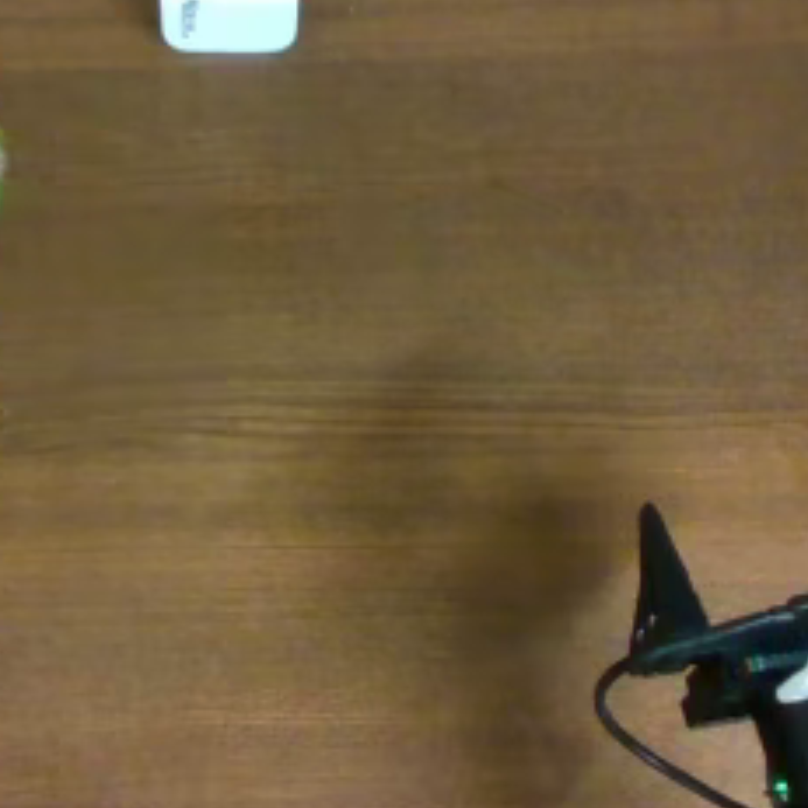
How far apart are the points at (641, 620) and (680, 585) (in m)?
0.043
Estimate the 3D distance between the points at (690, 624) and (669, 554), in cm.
4.2
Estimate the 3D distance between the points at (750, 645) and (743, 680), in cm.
1.6
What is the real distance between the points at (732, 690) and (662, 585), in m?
0.054
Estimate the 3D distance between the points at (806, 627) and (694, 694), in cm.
6.3
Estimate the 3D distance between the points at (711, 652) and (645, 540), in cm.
7.1
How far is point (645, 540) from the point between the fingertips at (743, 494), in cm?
5.4
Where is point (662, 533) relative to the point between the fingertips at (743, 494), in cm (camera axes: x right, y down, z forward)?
-4.6, 1.6, -2.6
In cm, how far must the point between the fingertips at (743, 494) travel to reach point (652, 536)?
5.6
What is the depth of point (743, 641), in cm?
70.0
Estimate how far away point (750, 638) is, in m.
0.701
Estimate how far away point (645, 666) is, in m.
0.733
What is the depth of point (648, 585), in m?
0.759
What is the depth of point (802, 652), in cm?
69.8
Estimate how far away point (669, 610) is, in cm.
70.9
